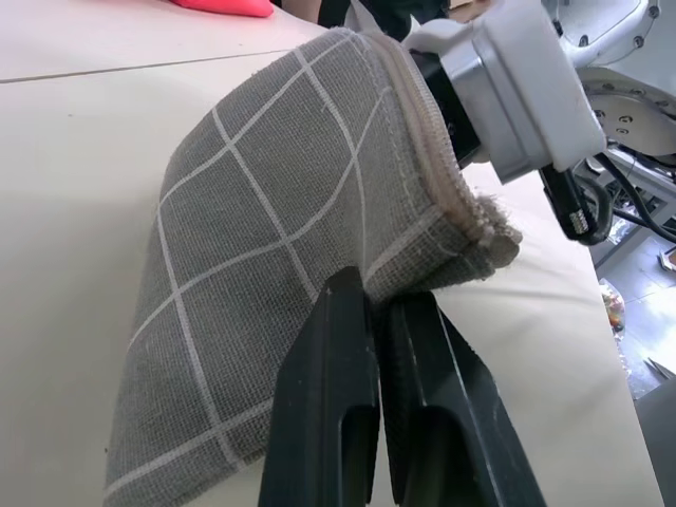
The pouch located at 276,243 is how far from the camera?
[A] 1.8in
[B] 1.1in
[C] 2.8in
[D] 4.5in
D
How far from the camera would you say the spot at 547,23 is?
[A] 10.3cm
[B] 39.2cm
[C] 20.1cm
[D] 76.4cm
A
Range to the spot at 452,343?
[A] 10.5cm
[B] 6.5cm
B
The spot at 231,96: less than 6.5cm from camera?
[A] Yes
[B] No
B
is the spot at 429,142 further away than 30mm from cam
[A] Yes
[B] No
A
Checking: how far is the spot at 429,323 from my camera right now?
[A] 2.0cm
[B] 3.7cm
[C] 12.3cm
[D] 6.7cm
D
